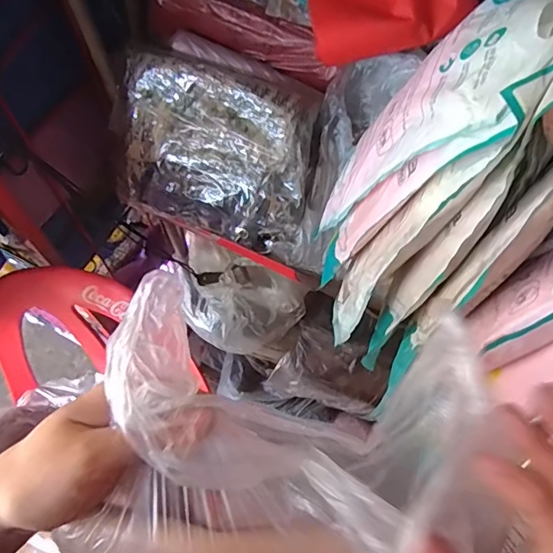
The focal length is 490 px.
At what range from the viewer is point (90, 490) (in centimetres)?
19.7

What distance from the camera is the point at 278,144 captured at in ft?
1.627

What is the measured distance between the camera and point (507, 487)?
137mm

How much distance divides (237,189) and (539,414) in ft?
1.316

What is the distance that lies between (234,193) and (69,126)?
236 mm

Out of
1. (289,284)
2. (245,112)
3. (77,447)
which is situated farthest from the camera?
(289,284)

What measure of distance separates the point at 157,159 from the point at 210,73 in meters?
0.104

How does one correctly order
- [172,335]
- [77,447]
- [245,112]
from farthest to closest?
[245,112], [172,335], [77,447]

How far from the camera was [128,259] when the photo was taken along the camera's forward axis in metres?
0.889

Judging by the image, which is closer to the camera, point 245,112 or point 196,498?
point 196,498

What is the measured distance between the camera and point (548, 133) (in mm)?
203

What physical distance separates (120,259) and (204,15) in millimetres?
493

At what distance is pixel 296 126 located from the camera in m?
0.491

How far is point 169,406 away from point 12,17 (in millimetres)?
432

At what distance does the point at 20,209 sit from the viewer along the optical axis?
22.82 inches

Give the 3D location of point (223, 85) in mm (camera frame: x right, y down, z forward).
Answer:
(-52, -191, 501)

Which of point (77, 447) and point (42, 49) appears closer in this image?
point (77, 447)

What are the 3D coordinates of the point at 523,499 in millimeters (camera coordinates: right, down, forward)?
(72, 65, 134)

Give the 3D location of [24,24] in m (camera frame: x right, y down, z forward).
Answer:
(-0.233, -0.233, 0.477)

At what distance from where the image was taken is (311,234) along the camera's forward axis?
52.9 cm

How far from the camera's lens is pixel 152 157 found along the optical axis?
540 mm

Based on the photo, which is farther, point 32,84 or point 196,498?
point 32,84

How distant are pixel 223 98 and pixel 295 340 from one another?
0.422 meters
